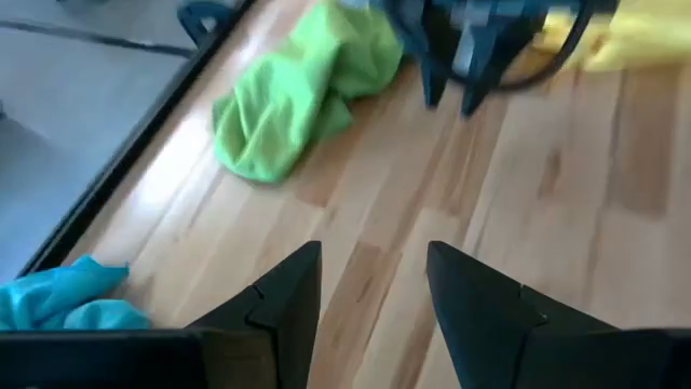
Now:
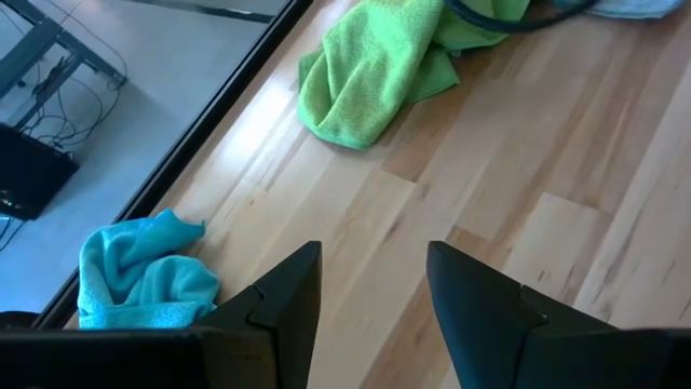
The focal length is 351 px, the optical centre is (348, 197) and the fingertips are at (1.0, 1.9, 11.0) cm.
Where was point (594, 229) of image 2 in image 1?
[457, 233]
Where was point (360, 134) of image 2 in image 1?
[273, 169]
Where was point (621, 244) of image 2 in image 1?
[475, 243]
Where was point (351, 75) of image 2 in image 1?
[262, 118]
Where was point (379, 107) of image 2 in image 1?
[288, 145]
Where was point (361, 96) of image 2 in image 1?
[272, 137]
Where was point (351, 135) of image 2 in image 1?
[265, 171]
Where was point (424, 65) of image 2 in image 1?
[324, 109]
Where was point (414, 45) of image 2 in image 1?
[314, 93]
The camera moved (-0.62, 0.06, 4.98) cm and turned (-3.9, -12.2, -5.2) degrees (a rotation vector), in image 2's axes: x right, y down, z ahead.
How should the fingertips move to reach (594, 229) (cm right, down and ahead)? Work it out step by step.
Match in image 1: (457, 233)
Lens distortion: small
Corrected for the turn = (457, 233) rotated by (3.9, 12.2, 5.2) degrees = (542, 225)
Disparity in x = 542 − 594 = -52 px
Pixels from centre = 542 − 348 = 194 px
Depth = (focal length × move right − pixels from centre × move ahead) / disparity = (351 × (-0.62) − 194 × 4.98) / (-52) = (-217.62 − 966.12) / (-52) = -1183.74 / (-52) = 22.8 cm
Right of the camera ≈ 16.2 cm
Down from the camera ≈ 2.1 cm
From the fingertips = (right, down, depth) − fingertips = (16.2, 2.1, 22.8) − (1.0, 1.9, 11.0) = (15.2, 0.2, 11.8) cm
Between the fingers? no
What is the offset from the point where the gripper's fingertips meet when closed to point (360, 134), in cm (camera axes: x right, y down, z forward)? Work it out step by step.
Match in image 1: (273, 169)
Lens distortion: small
Corrected for the turn = (273, 169) rotated by (3.9, 12.2, 5.2) degrees = (352, 142)
Disparity in x = 352 − 360 = -8 px, too small to triangulate
Estimated depth ≈ 31.7 cm
Right of the camera = (x − centre x) × depth / focal length = (360 − 348) × 31.7 / 351 = 1.1 cm
Down from the camera = (y − centre y) × depth / focal length = (134 − 197) × 31.7 / 351 = -5.7 cm
From the fingertips = (right, down, depth) − fingertips = (1.1, -5.7, 31.7) − (1.0, 1.9, 11.0) = (0.1, -7.6, 20.7) cm
Between the fingers? no
